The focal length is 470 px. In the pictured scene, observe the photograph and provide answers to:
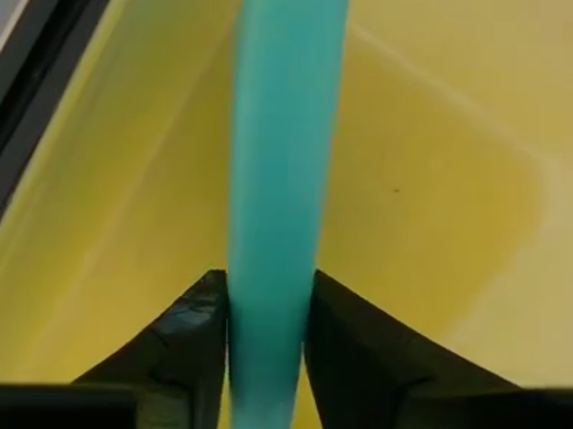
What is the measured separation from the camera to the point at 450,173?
0.463 feet

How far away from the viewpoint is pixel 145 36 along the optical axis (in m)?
0.12

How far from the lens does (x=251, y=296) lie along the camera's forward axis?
8.6 cm

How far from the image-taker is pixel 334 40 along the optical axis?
73mm

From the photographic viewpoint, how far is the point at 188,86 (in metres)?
0.13

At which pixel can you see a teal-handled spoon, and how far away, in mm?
[278, 123], 75 mm

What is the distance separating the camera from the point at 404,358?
6.8 centimetres

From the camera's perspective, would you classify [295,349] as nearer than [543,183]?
Yes

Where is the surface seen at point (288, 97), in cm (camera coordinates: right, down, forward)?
(0.0, -1.8, 7.4)

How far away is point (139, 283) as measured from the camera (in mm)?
134

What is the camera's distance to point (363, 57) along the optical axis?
0.430 ft

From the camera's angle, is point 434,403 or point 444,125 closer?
point 434,403

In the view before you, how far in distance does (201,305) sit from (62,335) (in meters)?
0.08

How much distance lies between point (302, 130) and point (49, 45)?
0.257ft

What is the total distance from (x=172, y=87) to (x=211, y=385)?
0.273 ft

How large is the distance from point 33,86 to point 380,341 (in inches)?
4.09

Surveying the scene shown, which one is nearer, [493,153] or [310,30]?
[310,30]

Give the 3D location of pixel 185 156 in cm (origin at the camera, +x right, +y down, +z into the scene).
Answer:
(-2.9, -1.7, 13.0)
